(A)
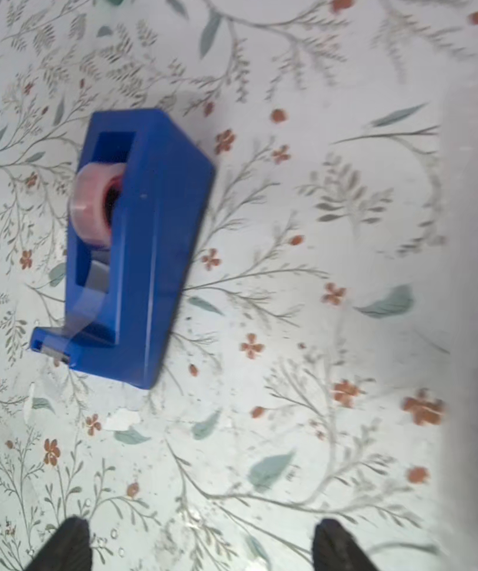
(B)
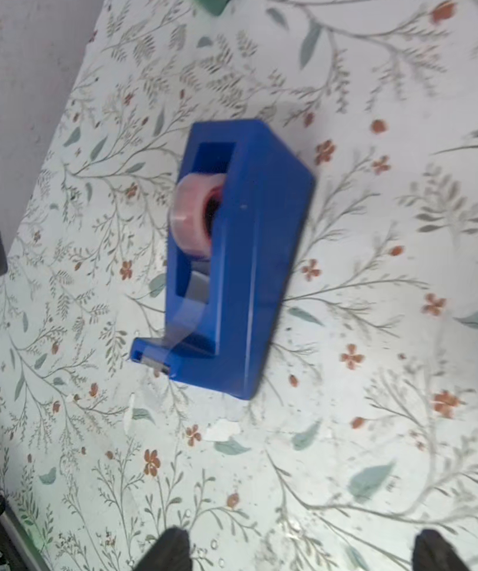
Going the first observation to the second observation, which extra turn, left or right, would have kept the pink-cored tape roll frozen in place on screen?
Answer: Right.
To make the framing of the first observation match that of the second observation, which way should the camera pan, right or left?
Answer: Left.
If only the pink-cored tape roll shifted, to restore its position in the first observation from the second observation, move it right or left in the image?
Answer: Left.
